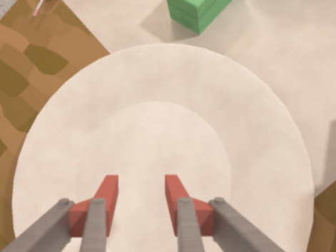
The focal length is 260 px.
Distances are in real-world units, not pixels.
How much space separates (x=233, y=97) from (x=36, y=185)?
0.192m

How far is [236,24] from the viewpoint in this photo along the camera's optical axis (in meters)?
0.265

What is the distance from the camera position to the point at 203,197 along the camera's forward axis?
0.213 meters

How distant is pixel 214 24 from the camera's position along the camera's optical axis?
0.885 ft

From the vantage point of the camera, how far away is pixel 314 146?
216mm

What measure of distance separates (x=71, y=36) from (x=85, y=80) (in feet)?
0.291

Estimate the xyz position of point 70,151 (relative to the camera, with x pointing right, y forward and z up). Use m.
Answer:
(-0.095, 0.242, -0.024)

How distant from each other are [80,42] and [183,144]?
6.96 inches

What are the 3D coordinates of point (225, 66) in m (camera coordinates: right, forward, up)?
(0.049, 0.227, 0.052)

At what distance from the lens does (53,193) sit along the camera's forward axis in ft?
0.747

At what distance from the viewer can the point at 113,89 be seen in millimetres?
252

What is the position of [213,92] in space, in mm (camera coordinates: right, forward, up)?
(40, 232, 30)

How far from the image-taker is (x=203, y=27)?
0.864 ft

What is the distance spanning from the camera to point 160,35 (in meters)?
0.277

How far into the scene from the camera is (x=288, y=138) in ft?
0.656
